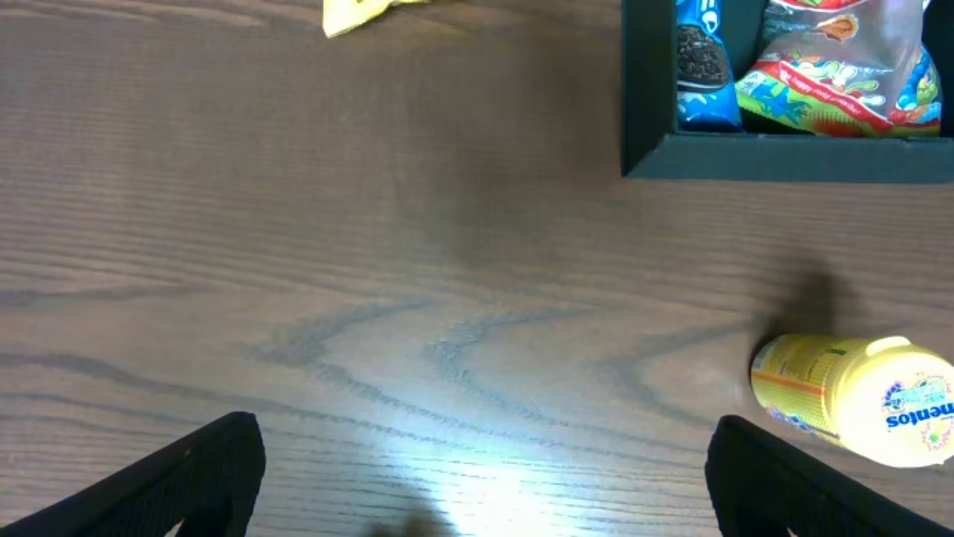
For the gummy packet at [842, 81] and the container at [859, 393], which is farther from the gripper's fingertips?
The gummy packet.
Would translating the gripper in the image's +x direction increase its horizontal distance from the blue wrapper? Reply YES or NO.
NO.
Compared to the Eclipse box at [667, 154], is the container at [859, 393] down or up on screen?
Down.
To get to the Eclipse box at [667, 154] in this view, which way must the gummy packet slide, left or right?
Left.
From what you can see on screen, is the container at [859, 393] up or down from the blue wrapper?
Down.
